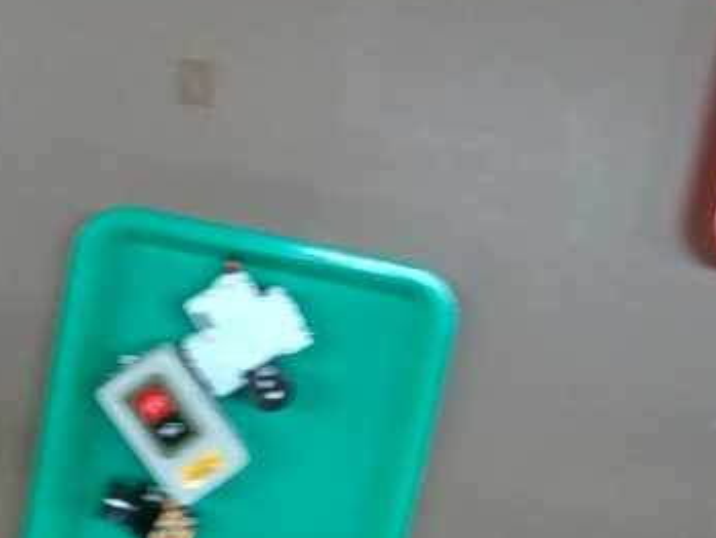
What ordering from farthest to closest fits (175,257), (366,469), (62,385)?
(366,469) → (175,257) → (62,385)

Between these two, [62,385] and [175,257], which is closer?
[62,385]

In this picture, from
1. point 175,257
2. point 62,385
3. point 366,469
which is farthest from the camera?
point 366,469

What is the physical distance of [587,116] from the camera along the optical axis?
23.55 inches

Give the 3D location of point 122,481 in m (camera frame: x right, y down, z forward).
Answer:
(-0.167, 0.150, 0.538)

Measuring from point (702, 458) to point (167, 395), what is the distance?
412 mm

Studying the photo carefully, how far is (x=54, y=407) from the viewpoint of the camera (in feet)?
1.673

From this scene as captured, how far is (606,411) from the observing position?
61.6 cm

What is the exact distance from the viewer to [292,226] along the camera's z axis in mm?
563

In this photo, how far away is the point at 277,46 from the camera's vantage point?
554 millimetres

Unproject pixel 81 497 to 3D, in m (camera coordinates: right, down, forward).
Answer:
(-0.198, 0.164, 0.539)

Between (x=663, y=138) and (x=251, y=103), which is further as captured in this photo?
(x=663, y=138)

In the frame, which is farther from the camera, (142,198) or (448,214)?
(448,214)

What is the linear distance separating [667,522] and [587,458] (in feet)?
0.281

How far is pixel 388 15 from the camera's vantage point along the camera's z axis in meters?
0.567

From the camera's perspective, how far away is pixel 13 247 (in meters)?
0.528

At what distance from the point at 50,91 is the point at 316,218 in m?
0.201

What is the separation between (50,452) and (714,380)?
49.1 cm

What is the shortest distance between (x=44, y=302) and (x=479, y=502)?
13.86 inches

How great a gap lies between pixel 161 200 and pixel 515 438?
1.028 ft

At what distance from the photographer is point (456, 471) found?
1.959 ft

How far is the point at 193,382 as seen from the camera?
507 mm

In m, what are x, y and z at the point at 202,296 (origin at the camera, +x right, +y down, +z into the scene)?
(-0.104, 0.018, 0.521)
